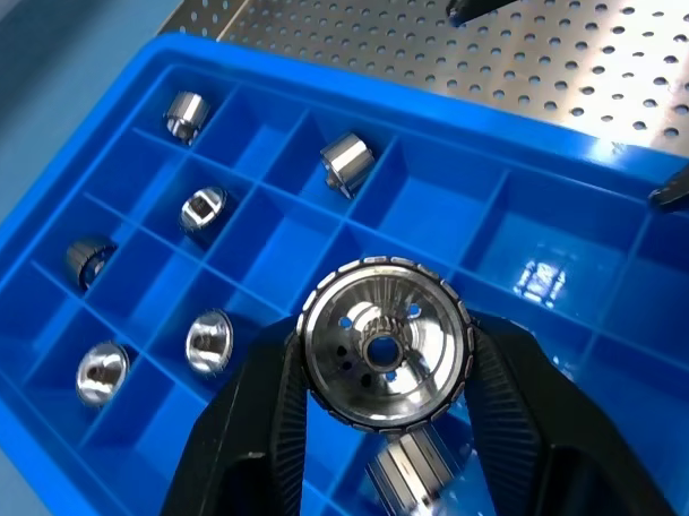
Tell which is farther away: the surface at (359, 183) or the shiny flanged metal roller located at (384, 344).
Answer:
It would be the surface at (359, 183).
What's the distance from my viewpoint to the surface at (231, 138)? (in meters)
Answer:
Around 0.294 meters.
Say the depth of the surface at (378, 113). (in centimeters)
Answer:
About 23.2 centimeters from the camera.
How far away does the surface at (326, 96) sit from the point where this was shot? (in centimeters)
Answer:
About 24.4 centimeters from the camera.
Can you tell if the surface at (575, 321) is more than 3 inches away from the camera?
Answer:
Yes.
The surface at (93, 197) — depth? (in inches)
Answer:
Approximately 11.0 inches.
